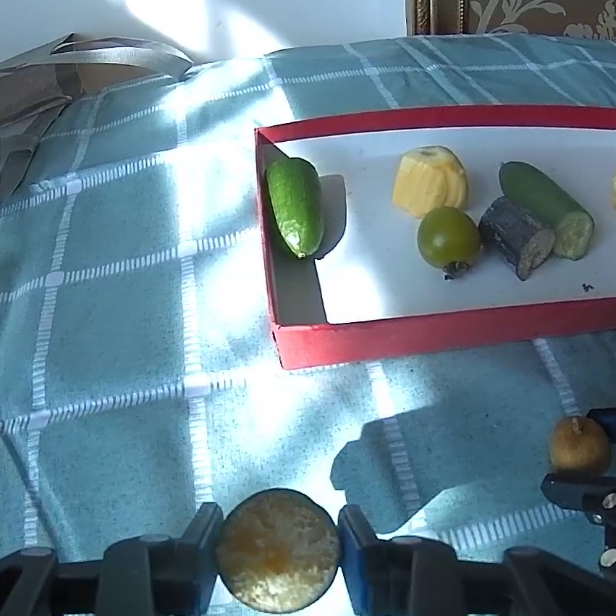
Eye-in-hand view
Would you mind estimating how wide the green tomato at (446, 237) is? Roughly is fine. 36 millimeters
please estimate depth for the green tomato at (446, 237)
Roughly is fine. 268 millimeters
